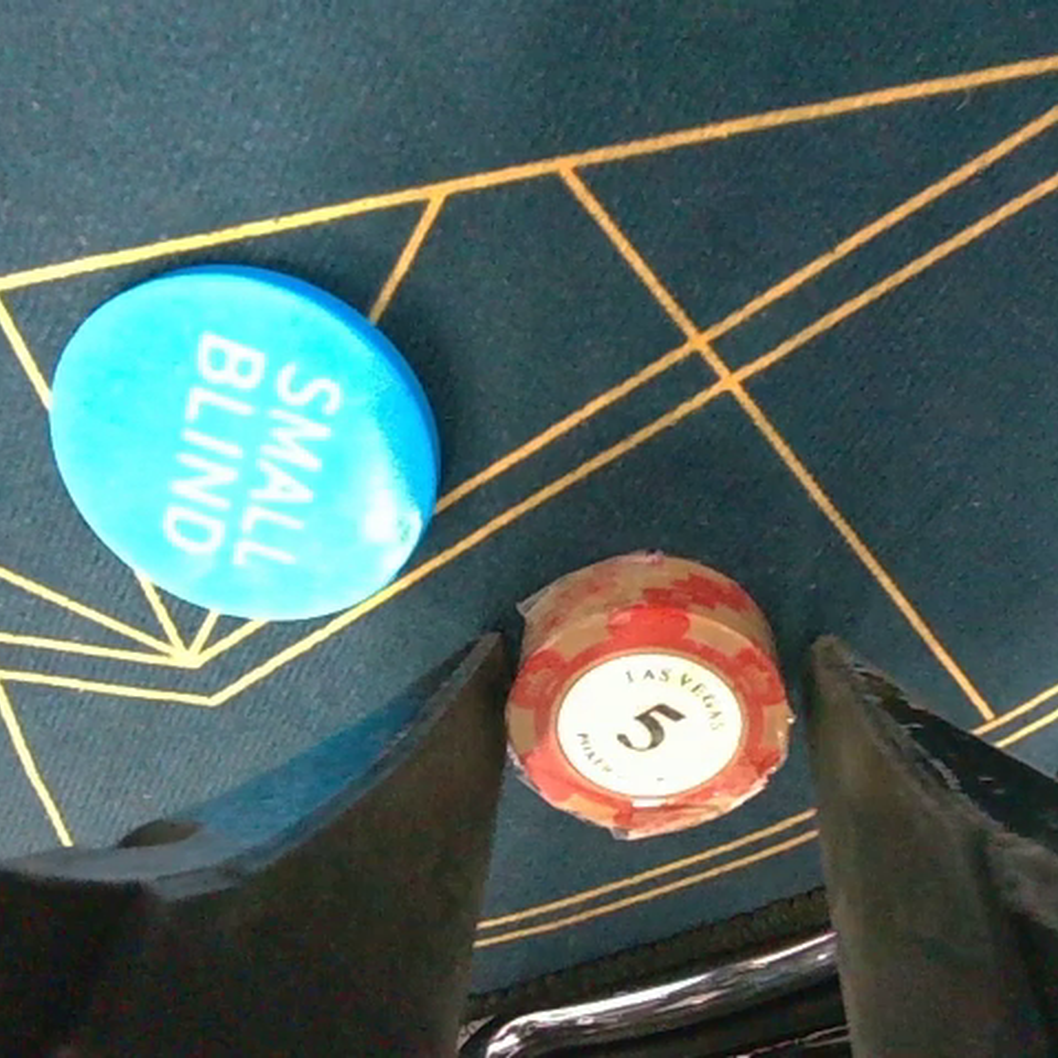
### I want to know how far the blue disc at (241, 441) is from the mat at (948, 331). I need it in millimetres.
I get 94 mm.

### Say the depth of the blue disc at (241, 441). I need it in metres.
It's about 0.125 m away.

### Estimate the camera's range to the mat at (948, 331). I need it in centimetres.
It's about 12.5 cm away.

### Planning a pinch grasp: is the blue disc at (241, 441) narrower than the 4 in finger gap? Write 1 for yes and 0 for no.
1

